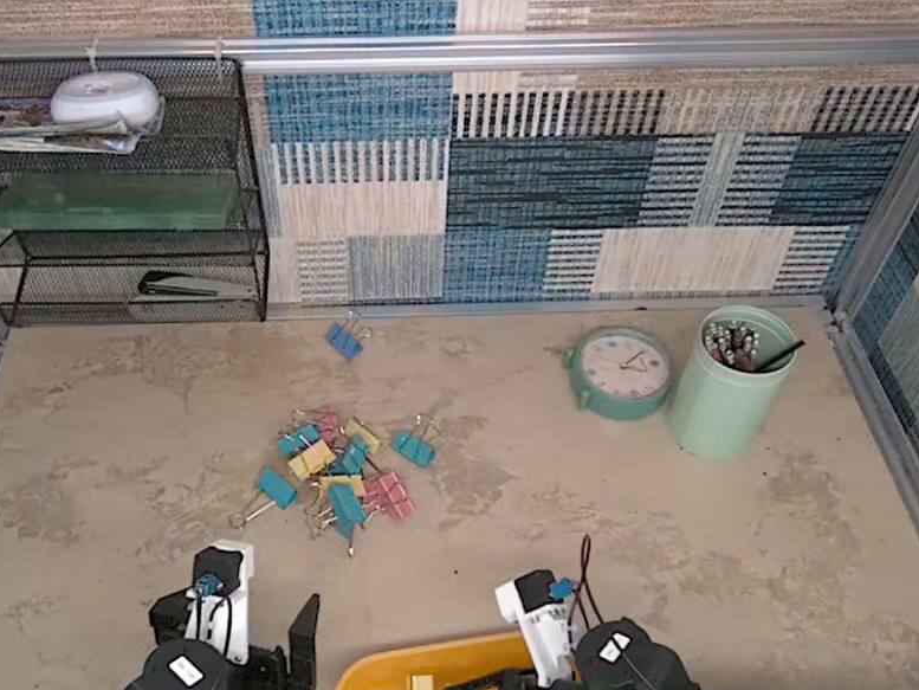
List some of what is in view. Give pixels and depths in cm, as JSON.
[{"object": "mint green alarm clock", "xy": [613, 373], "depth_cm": 112.5}, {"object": "white round tape dispenser", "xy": [94, 101], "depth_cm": 91.3}, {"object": "magazines on shelf top", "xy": [14, 122], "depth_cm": 93.3}, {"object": "mint green pen cup", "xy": [723, 400], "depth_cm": 99.0}, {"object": "black mesh desk shelf", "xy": [118, 189], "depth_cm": 109.1}, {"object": "pens in cup", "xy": [739, 347], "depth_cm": 95.1}]
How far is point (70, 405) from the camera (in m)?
1.144
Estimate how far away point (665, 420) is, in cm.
110.4
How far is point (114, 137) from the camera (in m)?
0.817
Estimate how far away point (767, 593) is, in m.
0.966
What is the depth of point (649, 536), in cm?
100.3
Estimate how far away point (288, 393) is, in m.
1.146
